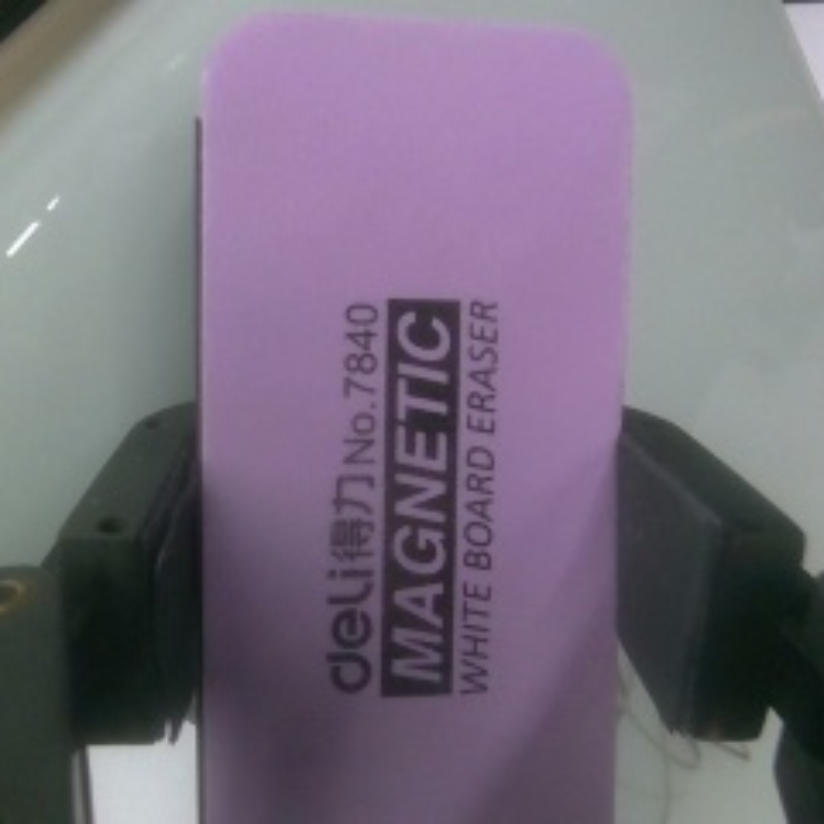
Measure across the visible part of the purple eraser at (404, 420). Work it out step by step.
True size ≈ 4.8 cm
Endpoints: (203, 418), (615, 423)
Size in the image = √((615 − 203)² + (423 − 418)²) = 412 px
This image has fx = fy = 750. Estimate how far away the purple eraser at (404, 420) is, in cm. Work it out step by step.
Distance = focal length × true size / size in the image = 750 × 4.8 / 412 = 8.7 cm
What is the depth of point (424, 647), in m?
0.086
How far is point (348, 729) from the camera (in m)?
0.086
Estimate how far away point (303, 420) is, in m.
0.084
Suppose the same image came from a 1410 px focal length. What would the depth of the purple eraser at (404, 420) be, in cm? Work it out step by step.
Distance = focal length × true size / size in the image = 1410 × 4.8 / 412 = 16.4 cm
